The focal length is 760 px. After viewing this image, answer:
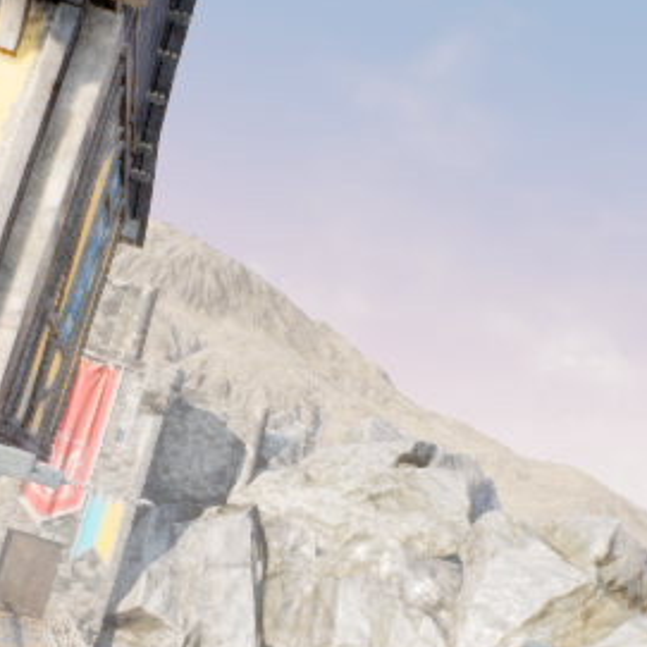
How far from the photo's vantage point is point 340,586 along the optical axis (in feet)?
122

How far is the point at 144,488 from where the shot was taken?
1647 inches

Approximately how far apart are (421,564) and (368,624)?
13.4 ft

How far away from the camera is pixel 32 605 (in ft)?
117

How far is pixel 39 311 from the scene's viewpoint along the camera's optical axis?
5.07m

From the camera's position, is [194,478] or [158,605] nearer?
[158,605]

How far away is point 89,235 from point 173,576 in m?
36.1

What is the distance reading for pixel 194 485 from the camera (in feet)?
141

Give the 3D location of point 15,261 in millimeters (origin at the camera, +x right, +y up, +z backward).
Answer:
(-2029, 393, -4816)

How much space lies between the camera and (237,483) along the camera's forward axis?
43.7 m

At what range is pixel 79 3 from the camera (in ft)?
17.1

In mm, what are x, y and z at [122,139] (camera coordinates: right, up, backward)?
(-1826, 1602, -6825)

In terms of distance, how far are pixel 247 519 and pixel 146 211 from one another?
113 feet

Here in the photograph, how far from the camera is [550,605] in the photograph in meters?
34.6

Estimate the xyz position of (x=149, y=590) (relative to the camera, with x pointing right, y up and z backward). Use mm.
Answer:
(-9262, -14184, -38025)

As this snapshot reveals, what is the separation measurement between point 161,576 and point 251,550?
16.8 ft

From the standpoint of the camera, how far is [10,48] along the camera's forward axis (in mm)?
4974

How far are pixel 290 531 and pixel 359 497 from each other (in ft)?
14.1

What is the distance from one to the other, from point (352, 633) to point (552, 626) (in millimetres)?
8750
